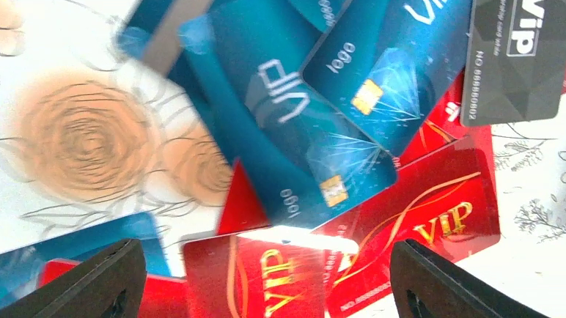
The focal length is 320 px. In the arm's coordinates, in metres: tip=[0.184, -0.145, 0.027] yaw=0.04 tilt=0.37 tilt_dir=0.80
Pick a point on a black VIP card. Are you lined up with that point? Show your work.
Black VIP card: at (521, 19)
Where the gripper would land: (252, 223)
Gap right in the image ≈ 0.112 m
Gap up in the image ≈ 0.075 m
Image right, in the arm's axes = (cos(yaw), sin(yaw)) = (cos(0.04), sin(0.04)) = (0.999, 0.040)
Image up, in the arm's axes = (-sin(yaw), cos(yaw)) = (-0.040, 0.999)
Move = gap right × image right + gap up × image up = 0.112 × (0.999, 0.040) + 0.075 × (-0.040, 0.999) = (0.109, 0.079) m
Goal = tip + move = (0.184, -0.145) + (0.109, 0.079) = (0.293, -0.066) m
Distance to move = √(0.109² + 0.079²) = 0.135 m
Lined up (within 0.02 m)? 0.135 ≥ 0.02, so no
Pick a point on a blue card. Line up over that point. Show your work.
Blue card: at (383, 68)
Where the gripper would land: (252, 223)
Gap right in the image ≈ 0.049 m
Gap up in the image ≈ 0.055 m
Image right, in the arm's axes = (cos(yaw), sin(yaw)) = (cos(0.04), sin(0.04)) = (0.999, 0.040)
Image up, in the arm's axes = (-sin(yaw), cos(yaw)) = (-0.040, 0.999)
Move = gap right × image right + gap up × image up = 0.049 × (0.999, 0.040) + 0.055 × (-0.040, 0.999) = (0.047, 0.057) m
Goal = tip + move = (0.184, -0.145) + (0.047, 0.057) = (0.231, -0.088) m
Distance to move = √(0.047² + 0.057²) = 0.074 m
Lined up before moving (within 0.02 m)? 0.074 ≥ 0.02, so no
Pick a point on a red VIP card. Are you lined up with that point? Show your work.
Red VIP card: at (254, 275)
Where the gripper would land: (252, 223)
Gap right in the image ≈ 0.000 m
Gap up in the image ≈ -0.022 m
Image right, in the arm's axes = (cos(yaw), sin(yaw)) = (cos(0.04), sin(0.04)) = (0.999, 0.040)
Image up, in the arm's axes = (-sin(yaw), cos(yaw)) = (-0.040, 0.999)
Move = gap right × image right + gap up × image up = 0.000 × (0.999, 0.040) + (-0.022) × (-0.040, 0.999) = (0.001, -0.022) m
Goal = tip + move = (0.184, -0.145) + (0.001, -0.022) = (0.185, -0.167) m
Distance to move = √(0.001² + (-0.022)²) = 0.022 m
Lined up (within 0.02 m)? 0.022 ≥ 0.02, so no
